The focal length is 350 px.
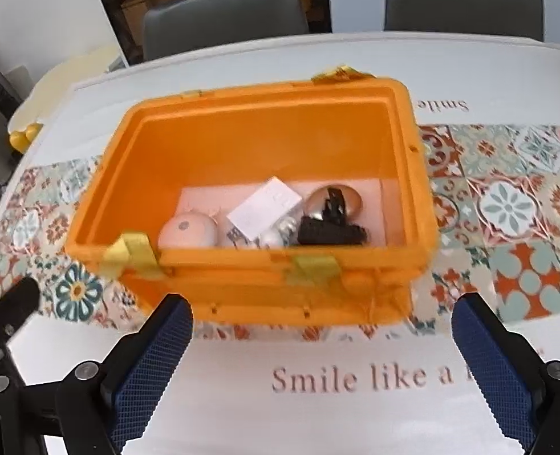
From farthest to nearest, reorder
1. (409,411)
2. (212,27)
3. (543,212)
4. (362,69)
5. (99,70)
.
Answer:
(99,70) → (212,27) → (362,69) → (543,212) → (409,411)

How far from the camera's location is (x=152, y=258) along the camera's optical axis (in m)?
0.237

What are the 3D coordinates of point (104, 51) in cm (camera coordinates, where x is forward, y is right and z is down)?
(143.1, -90.4, -84.3)

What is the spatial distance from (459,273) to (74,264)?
0.497 m

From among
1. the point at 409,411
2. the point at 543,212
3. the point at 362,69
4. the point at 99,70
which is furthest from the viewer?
the point at 99,70

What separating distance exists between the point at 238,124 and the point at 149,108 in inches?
4.08

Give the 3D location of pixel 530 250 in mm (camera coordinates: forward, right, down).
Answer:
(330, 284, 31)

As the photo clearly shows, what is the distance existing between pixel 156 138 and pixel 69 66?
62.71 inches

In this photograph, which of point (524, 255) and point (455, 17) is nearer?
point (524, 255)

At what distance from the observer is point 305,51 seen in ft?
2.022

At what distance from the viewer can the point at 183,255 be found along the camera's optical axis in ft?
0.785

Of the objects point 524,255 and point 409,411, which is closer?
point 409,411

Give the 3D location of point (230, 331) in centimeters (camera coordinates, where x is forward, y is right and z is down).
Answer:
(35.7, -5.4, 10.9)

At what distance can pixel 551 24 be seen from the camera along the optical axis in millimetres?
850

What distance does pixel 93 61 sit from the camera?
139.1 cm

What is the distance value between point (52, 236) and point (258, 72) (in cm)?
45.9

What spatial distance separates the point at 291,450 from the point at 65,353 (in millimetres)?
301

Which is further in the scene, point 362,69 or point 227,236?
point 362,69

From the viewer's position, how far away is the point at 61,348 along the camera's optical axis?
1.234 feet

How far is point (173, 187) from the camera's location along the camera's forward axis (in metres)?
0.438

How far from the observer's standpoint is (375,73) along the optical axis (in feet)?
1.788

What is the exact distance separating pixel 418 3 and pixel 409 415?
73.1cm

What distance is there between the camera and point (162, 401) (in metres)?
0.326
